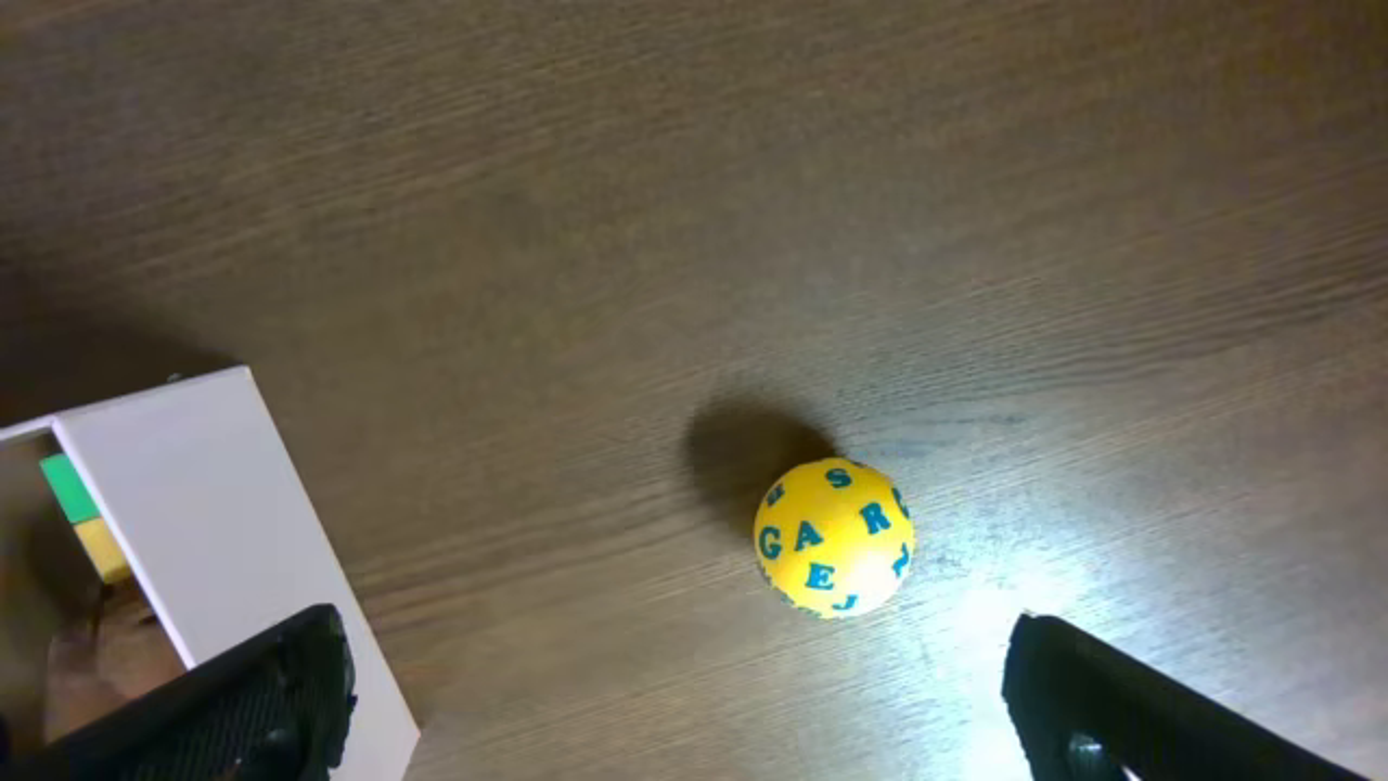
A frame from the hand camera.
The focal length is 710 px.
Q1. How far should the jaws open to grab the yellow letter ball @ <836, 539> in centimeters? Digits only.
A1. 6.1

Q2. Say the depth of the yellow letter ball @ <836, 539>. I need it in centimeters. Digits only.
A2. 26.5

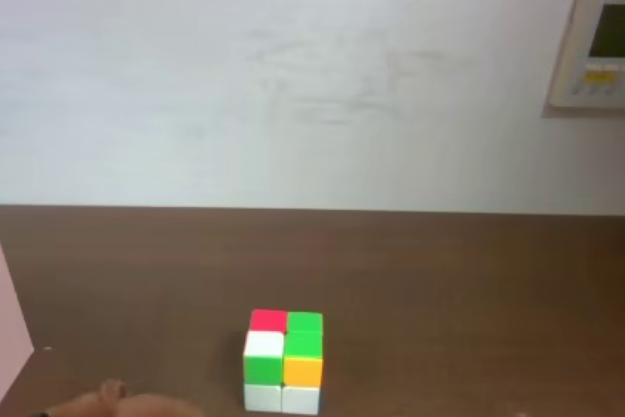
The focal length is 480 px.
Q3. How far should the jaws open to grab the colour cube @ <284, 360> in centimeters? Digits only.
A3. 4.8

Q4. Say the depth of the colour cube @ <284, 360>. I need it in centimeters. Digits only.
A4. 29.4

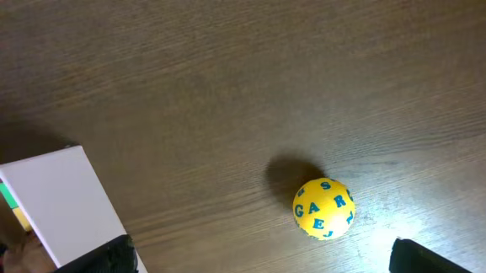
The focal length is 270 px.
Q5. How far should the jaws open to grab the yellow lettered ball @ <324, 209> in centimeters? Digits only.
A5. 6.0

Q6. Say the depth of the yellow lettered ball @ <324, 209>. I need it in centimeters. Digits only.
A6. 26.5

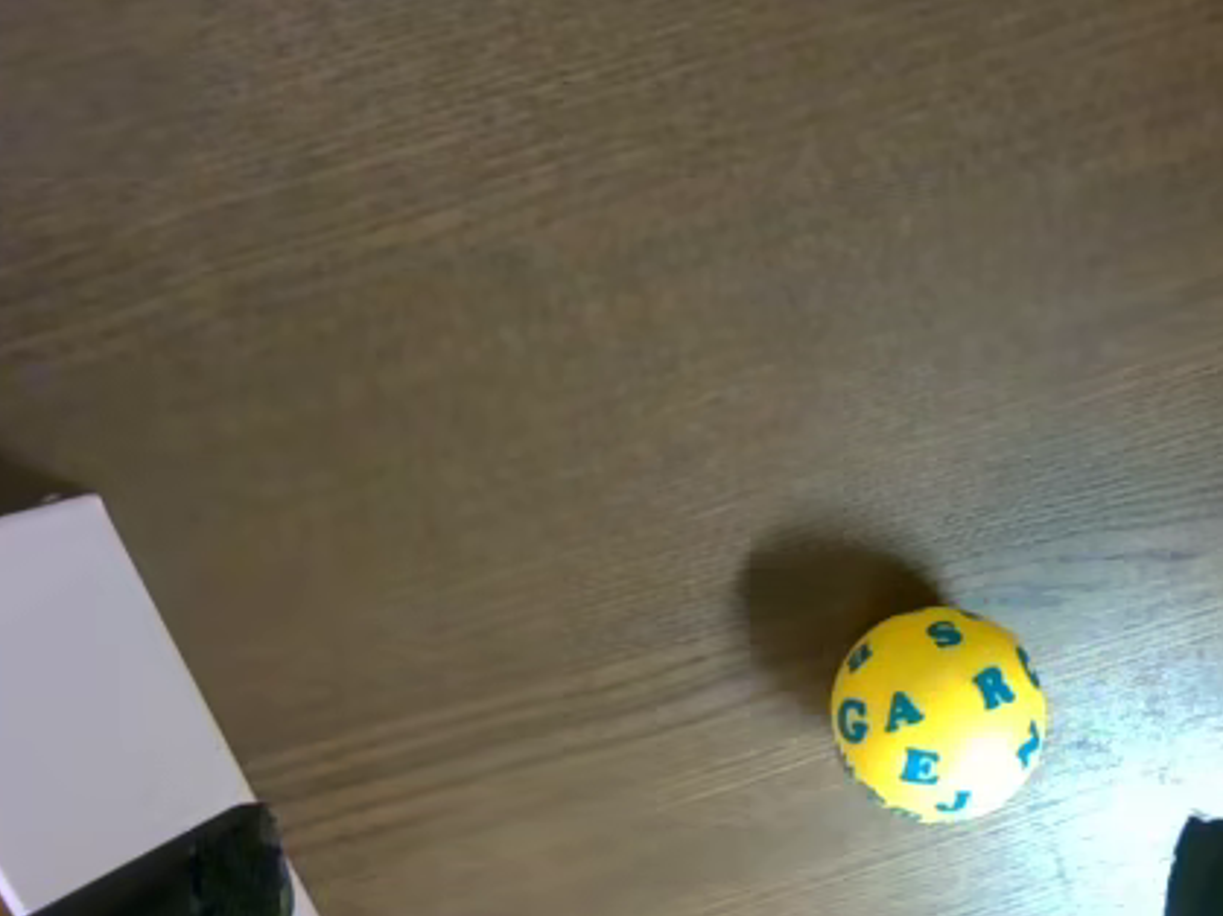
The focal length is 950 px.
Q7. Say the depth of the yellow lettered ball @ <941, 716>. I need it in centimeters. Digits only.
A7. 26.5

